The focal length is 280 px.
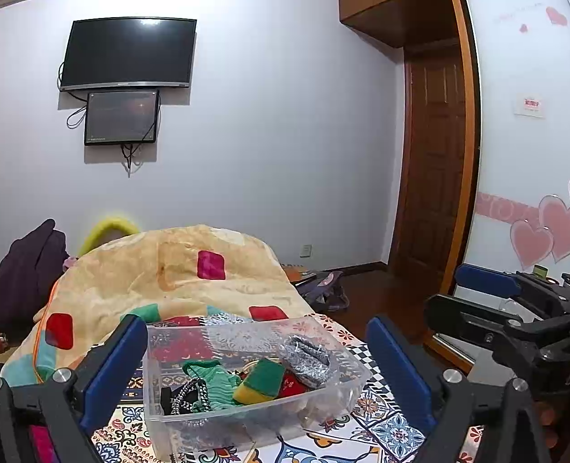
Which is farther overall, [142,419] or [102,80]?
[102,80]

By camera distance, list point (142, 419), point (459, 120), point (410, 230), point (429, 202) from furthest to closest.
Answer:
point (410, 230) → point (429, 202) → point (459, 120) → point (142, 419)

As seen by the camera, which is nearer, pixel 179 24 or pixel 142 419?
pixel 142 419

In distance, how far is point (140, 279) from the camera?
26.31 inches

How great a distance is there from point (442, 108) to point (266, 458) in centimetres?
232.6

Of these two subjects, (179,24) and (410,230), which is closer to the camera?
(179,24)

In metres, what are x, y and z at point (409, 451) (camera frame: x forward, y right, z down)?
(0.234, 0.163, 0.265)

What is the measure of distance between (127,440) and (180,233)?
67.6 cm

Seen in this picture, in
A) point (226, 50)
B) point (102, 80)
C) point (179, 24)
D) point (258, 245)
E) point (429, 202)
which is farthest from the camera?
point (429, 202)

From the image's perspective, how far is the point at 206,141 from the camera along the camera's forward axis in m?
1.489

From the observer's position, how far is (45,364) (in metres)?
0.372

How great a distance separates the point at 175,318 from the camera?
1.769 feet

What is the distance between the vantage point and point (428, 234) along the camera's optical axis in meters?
2.014

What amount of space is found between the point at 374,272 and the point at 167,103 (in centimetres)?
211.0

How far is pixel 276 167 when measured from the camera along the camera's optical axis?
1.743 meters

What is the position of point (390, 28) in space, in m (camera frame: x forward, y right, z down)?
(1.644, 0.878, -1.603)

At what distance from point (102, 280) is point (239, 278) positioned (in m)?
0.404

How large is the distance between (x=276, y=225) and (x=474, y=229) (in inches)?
48.34

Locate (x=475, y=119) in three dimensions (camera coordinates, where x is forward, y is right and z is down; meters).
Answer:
(1.002, 0.908, -0.528)

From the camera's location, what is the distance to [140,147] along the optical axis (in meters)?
1.316

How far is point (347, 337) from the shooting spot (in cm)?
58.9

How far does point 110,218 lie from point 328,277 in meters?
1.319

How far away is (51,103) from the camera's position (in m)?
0.976
